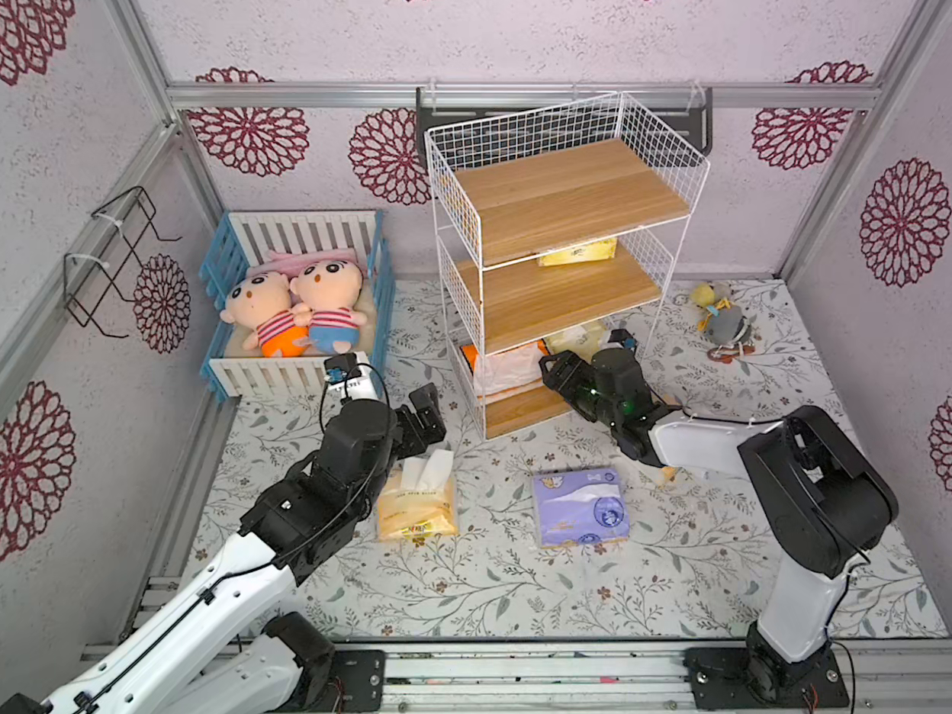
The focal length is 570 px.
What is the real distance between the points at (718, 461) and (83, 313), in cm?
79.9
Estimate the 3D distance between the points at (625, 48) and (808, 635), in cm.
84.9
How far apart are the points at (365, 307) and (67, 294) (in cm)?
45.3
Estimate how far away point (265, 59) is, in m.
0.918
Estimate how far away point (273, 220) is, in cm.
106.5
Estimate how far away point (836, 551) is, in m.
0.485
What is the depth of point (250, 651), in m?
0.619
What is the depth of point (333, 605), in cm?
82.2
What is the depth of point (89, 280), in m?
0.750
